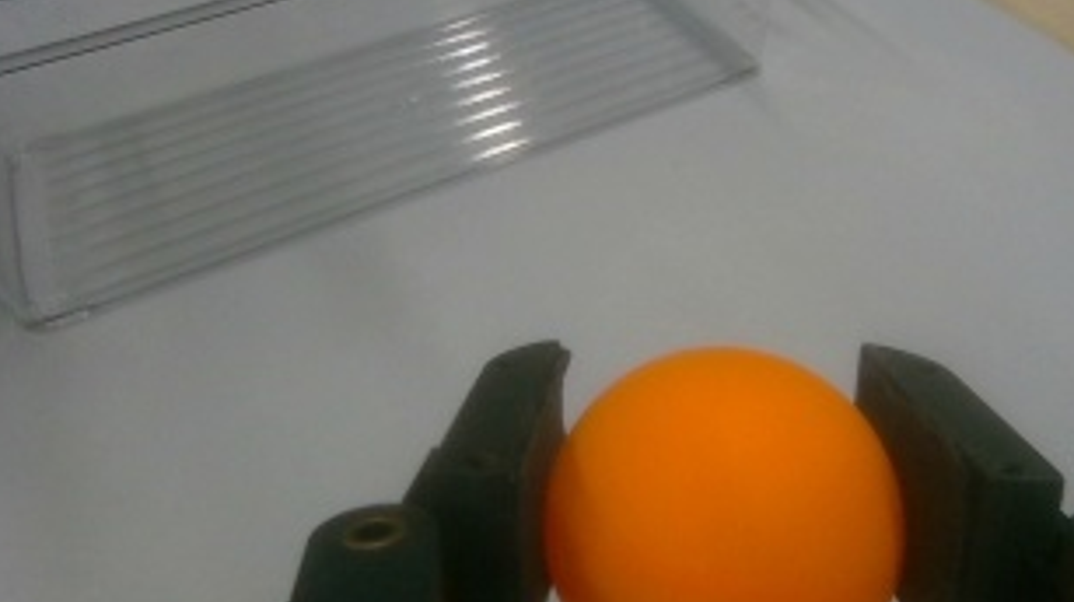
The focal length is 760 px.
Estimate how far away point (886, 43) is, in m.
0.295
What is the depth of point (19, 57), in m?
0.165
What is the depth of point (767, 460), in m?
0.075
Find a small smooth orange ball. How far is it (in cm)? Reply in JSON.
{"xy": [725, 537], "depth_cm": 7.3}
